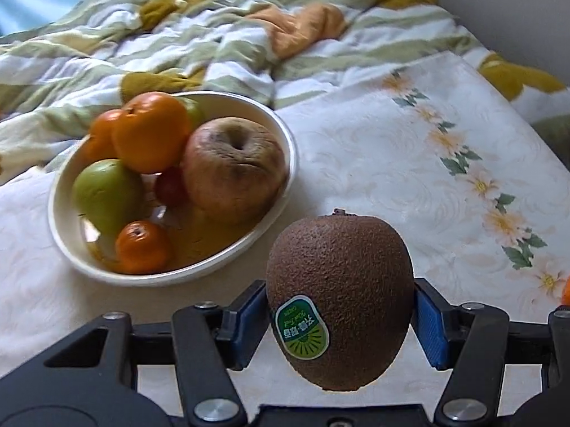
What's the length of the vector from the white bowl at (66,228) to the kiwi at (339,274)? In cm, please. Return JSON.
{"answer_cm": 23.9}
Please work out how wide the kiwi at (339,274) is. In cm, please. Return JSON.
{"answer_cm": 4.6}
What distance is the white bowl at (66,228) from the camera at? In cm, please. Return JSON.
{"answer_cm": 25.7}
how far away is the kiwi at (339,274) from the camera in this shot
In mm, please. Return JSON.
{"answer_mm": 123}
